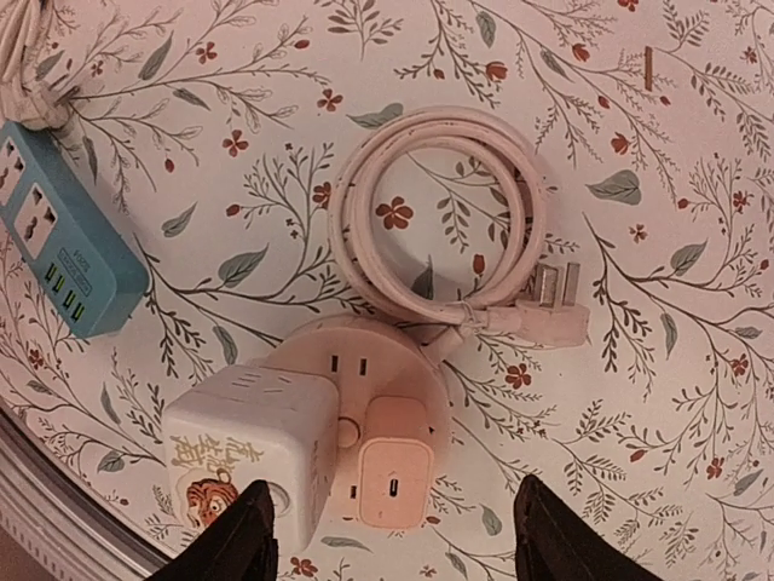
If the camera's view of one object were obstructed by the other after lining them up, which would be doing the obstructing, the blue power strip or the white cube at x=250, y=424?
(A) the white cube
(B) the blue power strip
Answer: (A) the white cube
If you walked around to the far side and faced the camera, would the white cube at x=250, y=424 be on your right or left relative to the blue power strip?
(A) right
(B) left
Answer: (B) left
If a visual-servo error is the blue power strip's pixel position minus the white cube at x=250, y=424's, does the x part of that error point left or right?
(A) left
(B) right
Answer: (A) left
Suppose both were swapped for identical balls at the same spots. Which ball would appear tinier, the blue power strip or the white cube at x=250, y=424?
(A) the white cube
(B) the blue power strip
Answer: (B) the blue power strip
